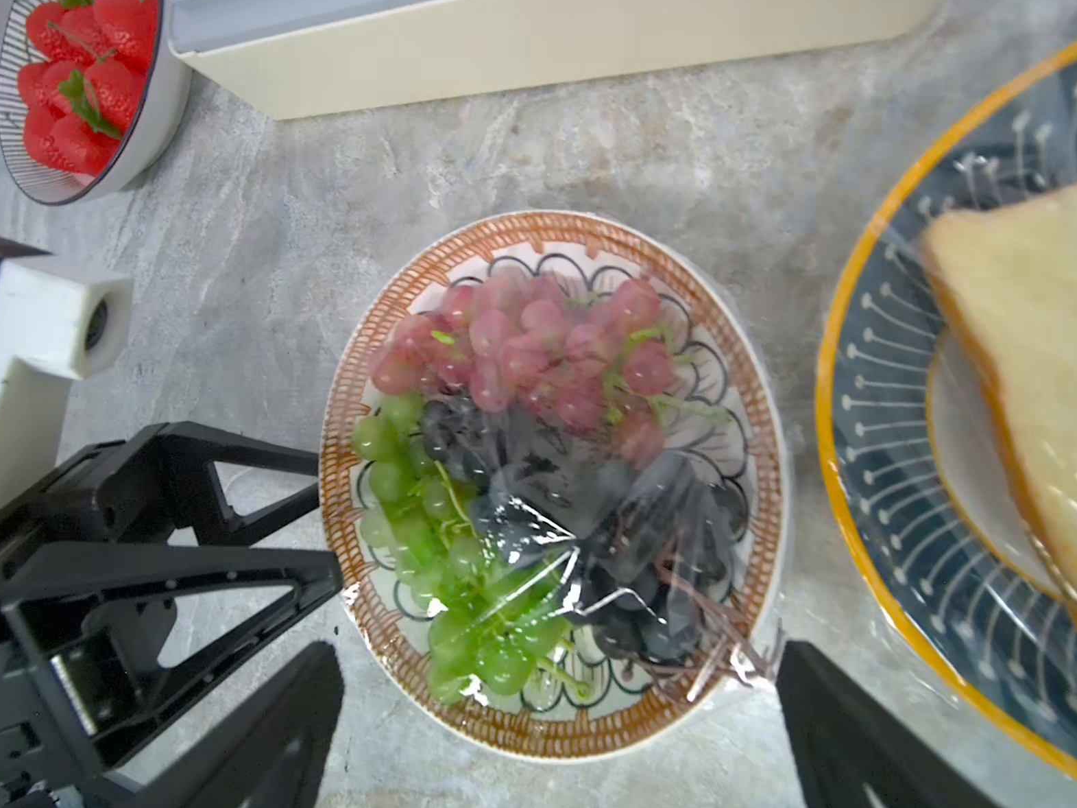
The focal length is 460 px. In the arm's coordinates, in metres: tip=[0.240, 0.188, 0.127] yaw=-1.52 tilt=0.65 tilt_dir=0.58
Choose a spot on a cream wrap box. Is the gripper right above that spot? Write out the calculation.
Cream wrap box: pixel (543, 41)
Going straight down, the gripper lands at: (641, 581)
Error right in the image ≈ -0.045 m
Error up in the image ≈ 0.208 m
Image right, in the arm's axes = (cos(yaw), sin(yaw)) = (cos(-1.52), sin(-1.52)) = (0.051, -0.999)
Image up, in the arm's axes = (-sin(yaw), cos(yaw)) = (0.999, 0.051)
Move = error right × image right + error up × image up = -0.045 × (0.051, -0.999) + 0.208 × (0.999, 0.051) = (0.205, 0.056) m
Goal = tip + move = (0.240, 0.188) + (0.205, 0.056) = (0.445, 0.244) m
Length of the move = √(0.205² + 0.056²) = 0.213 m
Lined up (within 0.02 m)? 0.213 ≥ 0.02, so no
